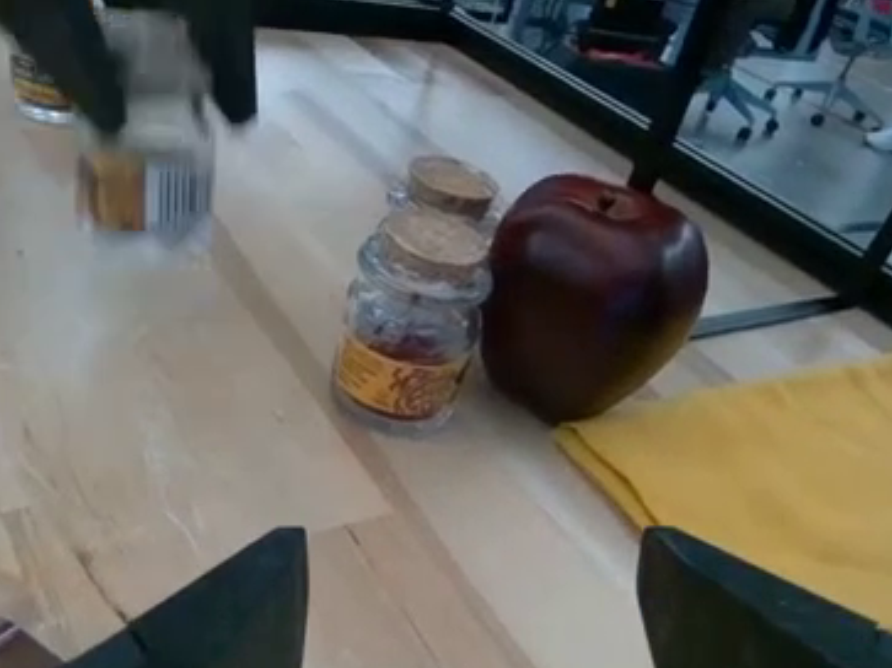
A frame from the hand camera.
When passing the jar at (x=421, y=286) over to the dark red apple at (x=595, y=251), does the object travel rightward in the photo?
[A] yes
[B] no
A
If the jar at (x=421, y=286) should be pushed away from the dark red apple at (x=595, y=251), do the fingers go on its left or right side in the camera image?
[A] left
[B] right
B
